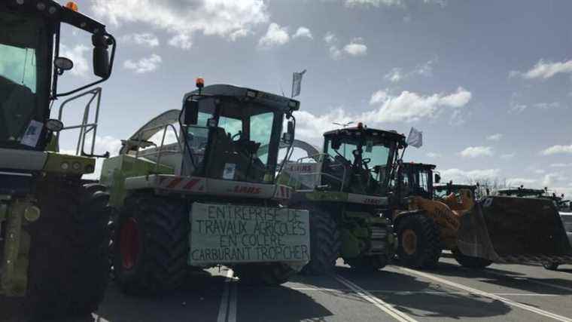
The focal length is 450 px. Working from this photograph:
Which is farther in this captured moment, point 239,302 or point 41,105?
point 239,302

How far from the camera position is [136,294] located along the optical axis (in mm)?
6910

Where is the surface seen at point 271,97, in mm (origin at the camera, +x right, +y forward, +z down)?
(-260, 8016, -1122)

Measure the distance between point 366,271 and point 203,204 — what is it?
236 inches

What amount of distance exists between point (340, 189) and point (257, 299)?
5.20m

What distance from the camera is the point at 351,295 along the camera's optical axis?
7.71 m

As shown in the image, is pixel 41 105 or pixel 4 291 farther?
pixel 41 105

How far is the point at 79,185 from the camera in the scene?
17.1 feet

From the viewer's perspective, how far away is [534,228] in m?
11.3

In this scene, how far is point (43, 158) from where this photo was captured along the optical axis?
4820 mm

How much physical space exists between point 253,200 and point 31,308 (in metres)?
4.01

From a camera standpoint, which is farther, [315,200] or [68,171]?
[315,200]

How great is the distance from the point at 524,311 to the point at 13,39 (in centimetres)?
783

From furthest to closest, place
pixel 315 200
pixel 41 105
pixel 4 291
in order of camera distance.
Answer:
pixel 315 200 > pixel 41 105 > pixel 4 291

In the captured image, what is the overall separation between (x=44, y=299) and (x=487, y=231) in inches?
373

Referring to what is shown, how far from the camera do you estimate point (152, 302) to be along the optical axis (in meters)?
6.55

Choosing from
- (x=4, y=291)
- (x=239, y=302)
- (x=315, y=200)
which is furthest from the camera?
(x=315, y=200)

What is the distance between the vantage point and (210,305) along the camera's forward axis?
6496 millimetres

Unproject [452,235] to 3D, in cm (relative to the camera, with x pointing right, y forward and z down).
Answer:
(455, 1234, 204)

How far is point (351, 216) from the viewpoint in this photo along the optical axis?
11.4 meters

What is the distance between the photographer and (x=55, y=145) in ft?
18.8

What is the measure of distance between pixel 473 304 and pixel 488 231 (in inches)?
151

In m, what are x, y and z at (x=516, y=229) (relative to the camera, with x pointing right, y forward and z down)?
(5.64, 11.05, 1.67)
